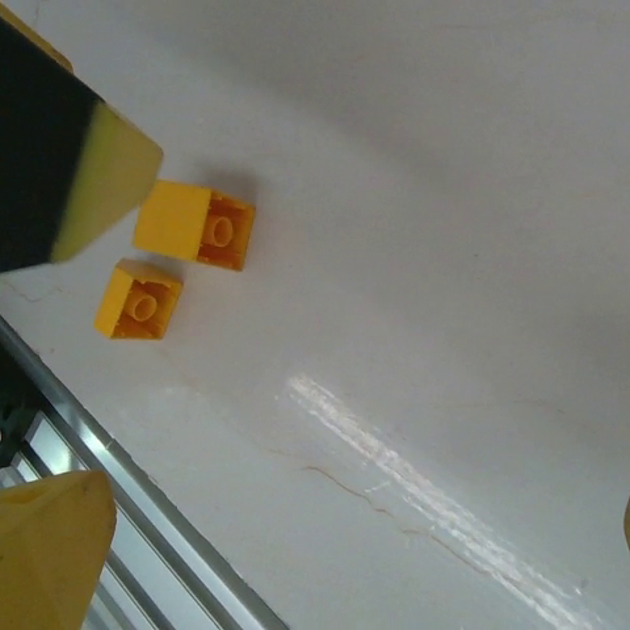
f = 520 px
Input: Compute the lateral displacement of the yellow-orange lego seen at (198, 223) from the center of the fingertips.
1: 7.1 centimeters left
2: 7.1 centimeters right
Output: 1
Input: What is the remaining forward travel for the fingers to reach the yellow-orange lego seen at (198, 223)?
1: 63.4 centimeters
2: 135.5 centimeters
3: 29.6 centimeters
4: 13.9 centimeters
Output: 4
